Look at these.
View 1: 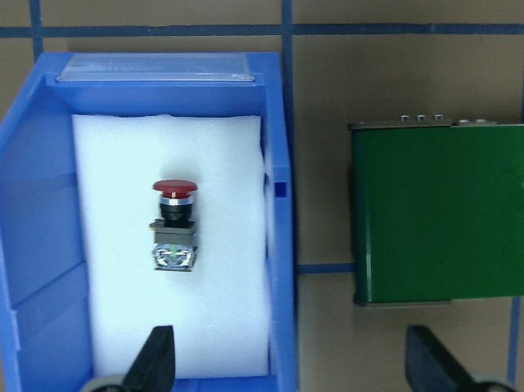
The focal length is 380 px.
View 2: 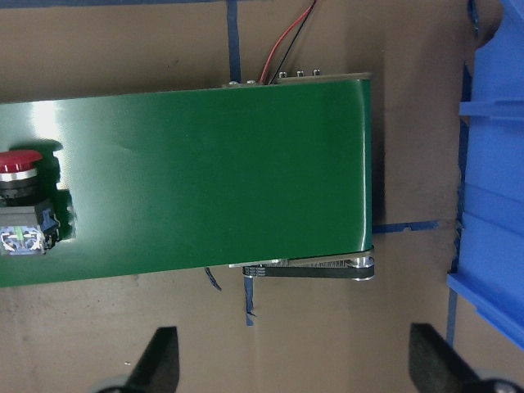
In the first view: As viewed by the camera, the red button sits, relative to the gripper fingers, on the left.
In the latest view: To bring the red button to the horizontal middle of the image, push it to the right.
